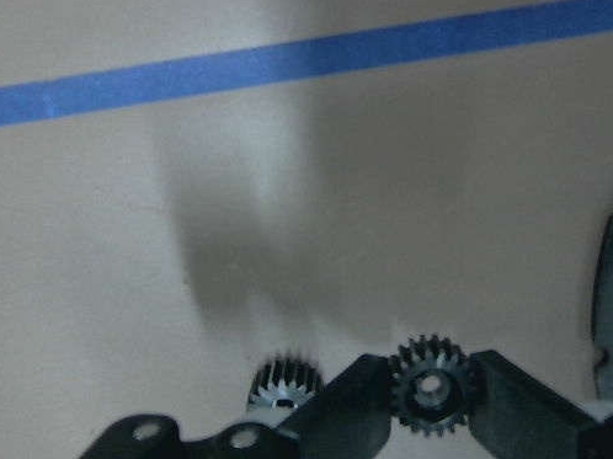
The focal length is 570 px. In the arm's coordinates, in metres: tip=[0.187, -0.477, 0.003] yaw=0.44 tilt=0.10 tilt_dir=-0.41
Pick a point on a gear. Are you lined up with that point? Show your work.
Gear: at (431, 371)
Spot straight below the gripper: (419, 349)
Gap right in the image ≈ -0.001 m
Gap up in the image ≈ 0.015 m (as if seen from straight overhead; perspective puts the point's pixel below the landing spot)
Image right, in the arm's axes = (cos(yaw), sin(yaw)) = (cos(0.44), sin(0.44)) = (0.905, 0.426)
Image up, in the arm's axes = (-sin(yaw), cos(yaw)) = (-0.426, 0.905)
Move = gap right × image right + gap up × image up = -0.001 × (0.905, 0.426) + 0.015 × (-0.426, 0.905) = (-0.007, 0.013) m
Goal = tip + move = (0.187, -0.477) + (-0.007, 0.013) = (0.180, -0.464) m
Length of the move = √((-0.007)² + 0.013²) = 0.015 m
Lined up (within 0.02 m)? 0.015 < 0.02, so yes
